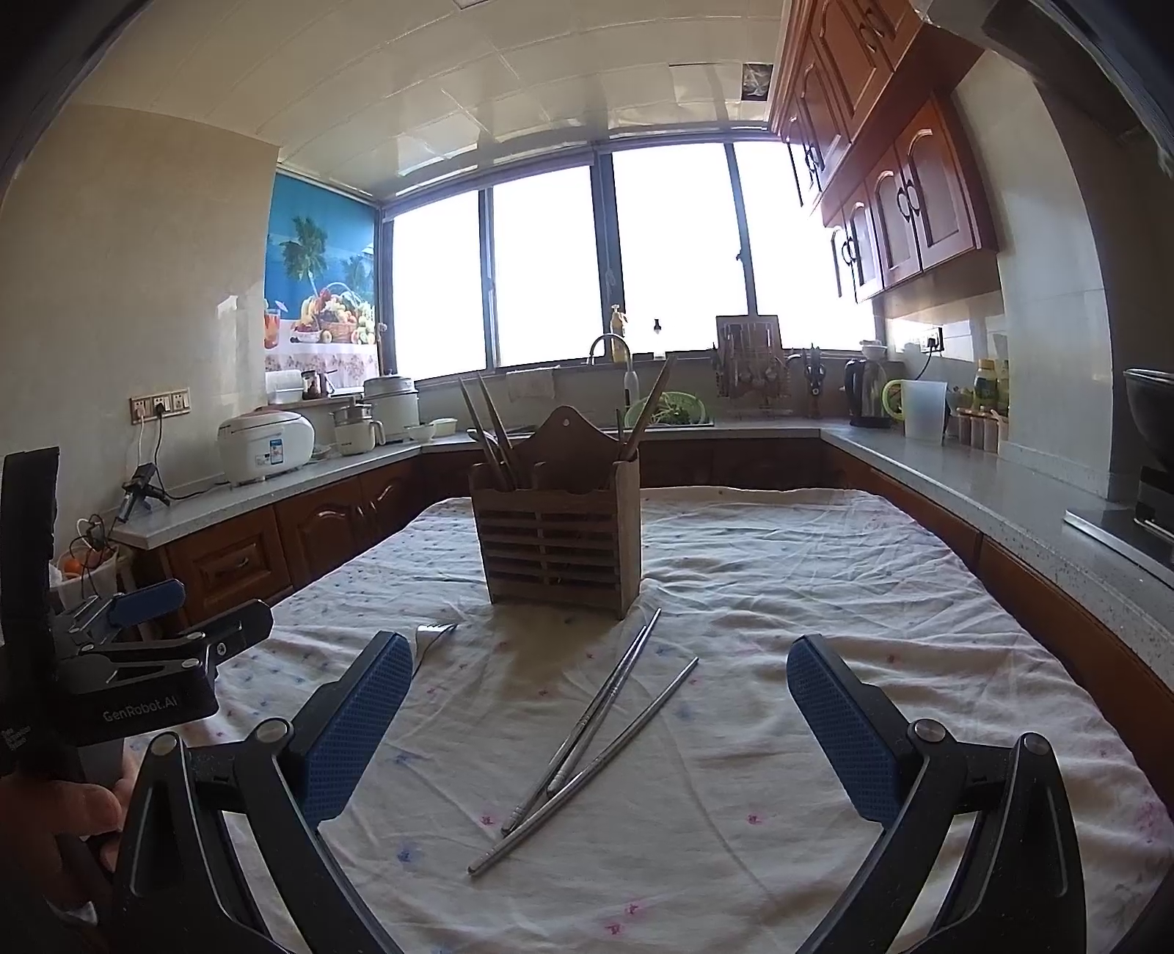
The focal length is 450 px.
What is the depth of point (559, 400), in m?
2.006
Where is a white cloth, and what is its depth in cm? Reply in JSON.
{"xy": [719, 836], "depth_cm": 16.5}
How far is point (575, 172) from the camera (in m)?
1.899
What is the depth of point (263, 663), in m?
0.310
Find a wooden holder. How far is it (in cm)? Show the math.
Location: (548, 544)
Edge pixels: (480, 543), (640, 537)
Span in the image = √((640 - 480)² + (543 - 537)²) = 160 px
Physical span ≈ 15.2 cm
Distance from the camera = focal length × physical span / span in the image = 450 × 15.2 / 160 = 42.8 cm
